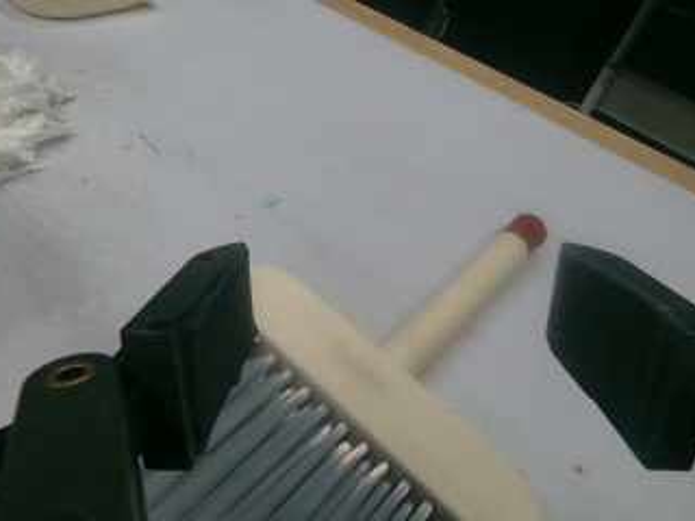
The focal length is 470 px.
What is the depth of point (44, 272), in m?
0.21
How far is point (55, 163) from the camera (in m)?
0.26
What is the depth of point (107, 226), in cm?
23.4
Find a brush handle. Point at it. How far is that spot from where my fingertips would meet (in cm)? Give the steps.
Where the fingertips would meet: pixel (401, 287), depth ≈ 11.2 cm
Brush handle: pixel (459, 300), depth ≈ 24.2 cm
Forward = object depth - fingertip depth = 24.2 - 11.2 = 13.0 cm
Right of the fingertips ≈ 4.0 cm
Down from the fingertips ≈ 1.4 cm
Distance = sqrt(forward^2 + right^2 + down^2) = sqrt(13.0^2 + 4.0^2 + 1.4^2) = 13.7 cm
